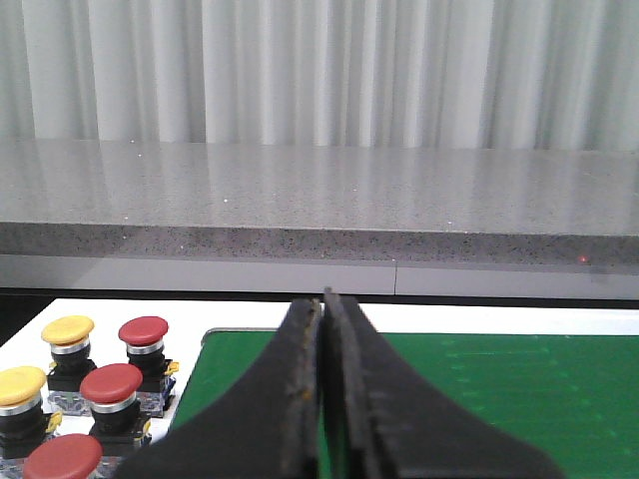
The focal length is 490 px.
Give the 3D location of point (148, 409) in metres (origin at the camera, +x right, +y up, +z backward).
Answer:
(-0.139, -0.155, -0.398)

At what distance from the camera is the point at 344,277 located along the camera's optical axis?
0.59 metres

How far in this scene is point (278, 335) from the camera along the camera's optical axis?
0.10 metres

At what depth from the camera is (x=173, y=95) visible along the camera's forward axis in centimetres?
110.9

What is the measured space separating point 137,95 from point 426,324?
866mm

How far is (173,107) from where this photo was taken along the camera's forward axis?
1.12 m

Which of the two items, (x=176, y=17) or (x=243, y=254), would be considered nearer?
(x=243, y=254)

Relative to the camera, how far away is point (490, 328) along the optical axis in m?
0.55

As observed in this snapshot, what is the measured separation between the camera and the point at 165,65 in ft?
3.56

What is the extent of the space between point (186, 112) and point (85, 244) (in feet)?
1.98

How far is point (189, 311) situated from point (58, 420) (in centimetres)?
22.9

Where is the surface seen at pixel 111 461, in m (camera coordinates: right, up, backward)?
(-0.139, -0.163, -0.329)

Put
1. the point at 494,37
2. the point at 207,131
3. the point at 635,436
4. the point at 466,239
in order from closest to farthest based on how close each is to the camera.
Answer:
1. the point at 635,436
2. the point at 466,239
3. the point at 494,37
4. the point at 207,131

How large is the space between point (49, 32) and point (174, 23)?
259 millimetres

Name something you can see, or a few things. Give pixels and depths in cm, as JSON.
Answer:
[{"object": "green belt", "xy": [519, 389], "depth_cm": 33.3}]

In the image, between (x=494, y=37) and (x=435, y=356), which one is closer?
(x=435, y=356)

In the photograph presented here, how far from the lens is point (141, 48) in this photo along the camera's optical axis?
1072 mm

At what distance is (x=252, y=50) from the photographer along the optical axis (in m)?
1.06
